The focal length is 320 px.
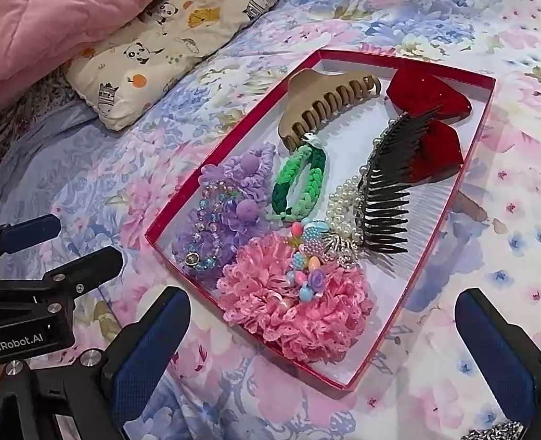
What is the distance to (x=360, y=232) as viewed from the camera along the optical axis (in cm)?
20.8

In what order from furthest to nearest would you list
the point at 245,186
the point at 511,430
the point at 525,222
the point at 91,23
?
the point at 91,23, the point at 245,186, the point at 525,222, the point at 511,430

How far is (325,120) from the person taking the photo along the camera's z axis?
0.999ft

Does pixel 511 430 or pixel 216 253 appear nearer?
pixel 511 430

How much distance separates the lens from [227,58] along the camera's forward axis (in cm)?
47.7

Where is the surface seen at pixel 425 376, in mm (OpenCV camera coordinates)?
(88, 96, 159)

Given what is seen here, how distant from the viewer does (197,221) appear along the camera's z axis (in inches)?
10.02

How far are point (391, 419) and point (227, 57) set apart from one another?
0.527m

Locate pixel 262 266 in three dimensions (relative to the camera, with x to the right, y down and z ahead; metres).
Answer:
(-0.005, 0.030, 0.205)

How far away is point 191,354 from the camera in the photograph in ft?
0.745

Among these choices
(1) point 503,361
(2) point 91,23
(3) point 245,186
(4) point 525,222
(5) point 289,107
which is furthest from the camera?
(2) point 91,23

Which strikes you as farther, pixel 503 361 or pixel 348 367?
pixel 348 367

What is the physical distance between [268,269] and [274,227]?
53 mm

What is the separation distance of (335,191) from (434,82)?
149 millimetres

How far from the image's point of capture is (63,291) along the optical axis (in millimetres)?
131

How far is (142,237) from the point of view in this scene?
0.311 metres

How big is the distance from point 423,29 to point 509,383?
16.79 inches

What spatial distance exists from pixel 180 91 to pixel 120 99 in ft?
0.324

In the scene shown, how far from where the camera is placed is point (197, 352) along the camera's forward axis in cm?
22.6

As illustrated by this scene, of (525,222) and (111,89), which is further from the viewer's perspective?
(111,89)

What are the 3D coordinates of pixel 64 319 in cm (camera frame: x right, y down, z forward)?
(-8.9, 4.3, 11.1)

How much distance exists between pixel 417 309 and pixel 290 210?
0.405 feet

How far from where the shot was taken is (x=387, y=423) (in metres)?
0.152
